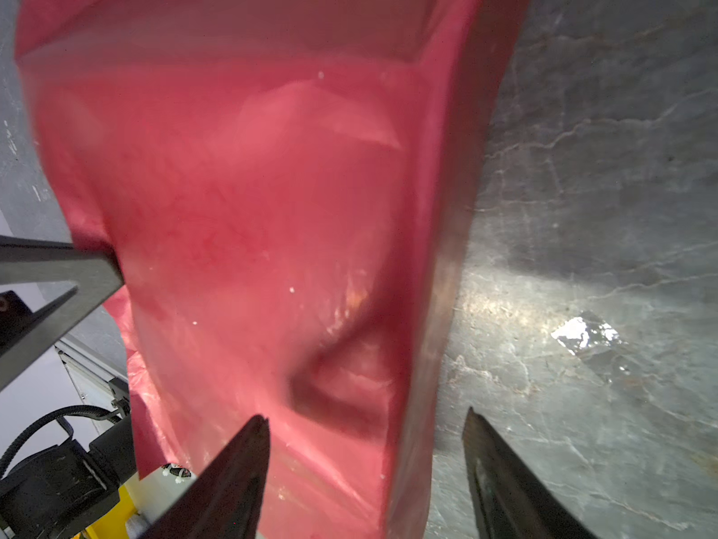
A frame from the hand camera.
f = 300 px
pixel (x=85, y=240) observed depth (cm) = 12.4
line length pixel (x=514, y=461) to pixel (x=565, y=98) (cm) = 10.4
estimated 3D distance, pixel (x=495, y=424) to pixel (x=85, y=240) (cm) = 20.4
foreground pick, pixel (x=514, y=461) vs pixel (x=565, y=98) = pixel (x=514, y=461)
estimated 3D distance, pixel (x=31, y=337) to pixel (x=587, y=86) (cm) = 22.3
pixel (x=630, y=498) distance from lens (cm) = 13.9
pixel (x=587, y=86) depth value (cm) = 9.4
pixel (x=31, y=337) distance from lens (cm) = 12.5
